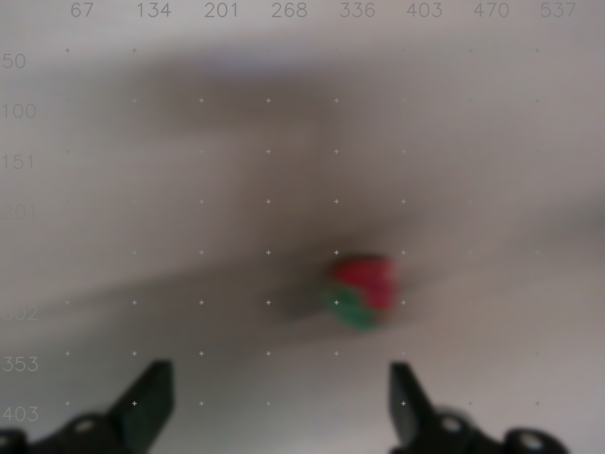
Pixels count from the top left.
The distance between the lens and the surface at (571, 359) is 23.6 cm.
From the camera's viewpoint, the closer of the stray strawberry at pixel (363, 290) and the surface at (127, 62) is the surface at (127, 62).
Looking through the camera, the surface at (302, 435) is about 22.3 cm away.
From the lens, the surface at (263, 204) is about 15.5 cm away.
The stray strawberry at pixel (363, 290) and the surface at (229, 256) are 6.5 cm apart.
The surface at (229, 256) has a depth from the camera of 16.3 cm.
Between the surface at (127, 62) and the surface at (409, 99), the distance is 10.6 cm.
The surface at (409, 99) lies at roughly 14.7 cm from the camera.
